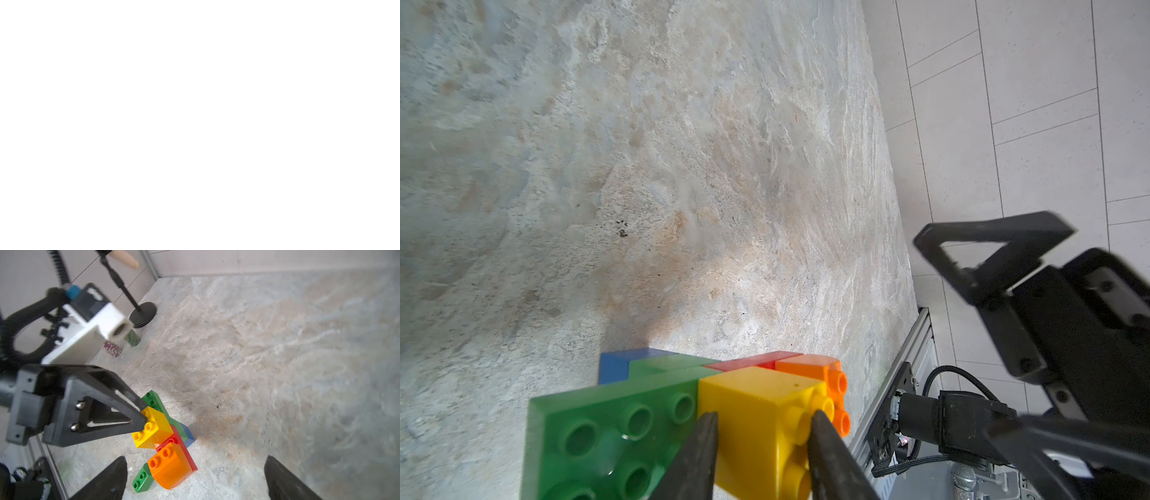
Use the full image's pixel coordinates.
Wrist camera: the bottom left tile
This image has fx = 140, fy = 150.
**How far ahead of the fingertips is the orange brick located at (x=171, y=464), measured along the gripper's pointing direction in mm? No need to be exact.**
32 mm

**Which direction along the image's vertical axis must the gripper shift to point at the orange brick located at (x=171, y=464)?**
down

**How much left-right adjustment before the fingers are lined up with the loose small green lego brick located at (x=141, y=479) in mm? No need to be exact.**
93 mm left

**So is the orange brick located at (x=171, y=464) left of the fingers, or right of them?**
left

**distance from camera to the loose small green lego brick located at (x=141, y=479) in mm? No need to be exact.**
247 mm

